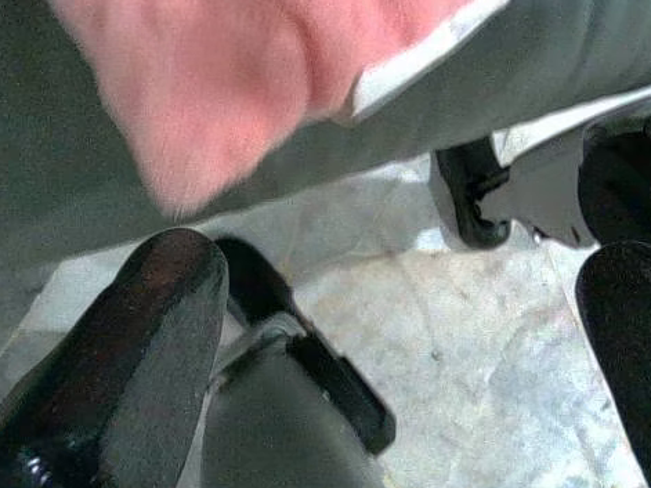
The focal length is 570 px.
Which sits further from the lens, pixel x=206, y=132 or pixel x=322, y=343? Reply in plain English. When pixel x=322, y=343 and pixel x=206, y=132 are compared by camera distance, the farther is pixel x=322, y=343.
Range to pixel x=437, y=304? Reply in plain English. Along the camera's viewing axis, pixel x=437, y=304 is 27.7 inches out.
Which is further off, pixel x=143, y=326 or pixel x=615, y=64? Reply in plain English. Comparing pixel x=615, y=64 and pixel x=143, y=326, the more distant object is pixel x=615, y=64.
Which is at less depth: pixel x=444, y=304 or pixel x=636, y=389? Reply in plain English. In the depth comparison of pixel x=444, y=304 and pixel x=636, y=389, the closer one is pixel x=636, y=389.
